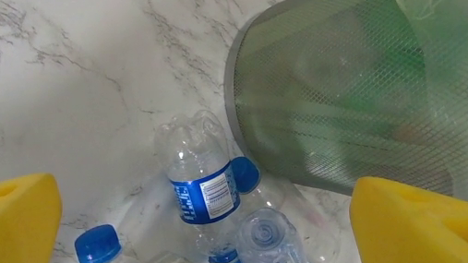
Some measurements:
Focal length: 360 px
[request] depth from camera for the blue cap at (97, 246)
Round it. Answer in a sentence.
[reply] The camera is 10 in from the blue cap at (97, 246).
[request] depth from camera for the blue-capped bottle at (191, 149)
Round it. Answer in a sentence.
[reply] The camera is 12 in from the blue-capped bottle at (191, 149).
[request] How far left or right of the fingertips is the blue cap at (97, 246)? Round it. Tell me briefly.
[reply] Roughly 3 in left.
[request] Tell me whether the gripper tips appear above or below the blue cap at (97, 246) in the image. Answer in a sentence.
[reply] In the image, the gripper tips are above the blue cap at (97, 246).
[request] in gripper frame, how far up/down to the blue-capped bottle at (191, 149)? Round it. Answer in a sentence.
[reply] The up/down move of the end effector in its own frame that lines it up with the blue-capped bottle at (191, 149) is 5 in down.
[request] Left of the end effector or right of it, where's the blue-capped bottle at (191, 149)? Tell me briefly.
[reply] Hmm, left.
